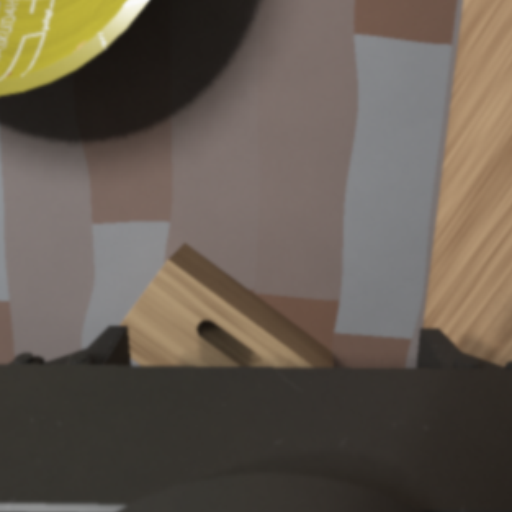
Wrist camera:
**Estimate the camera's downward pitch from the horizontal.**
74°

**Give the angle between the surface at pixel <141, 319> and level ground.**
0°

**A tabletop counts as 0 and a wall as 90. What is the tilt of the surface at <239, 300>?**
90°

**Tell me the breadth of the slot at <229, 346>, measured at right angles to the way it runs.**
0.009 m

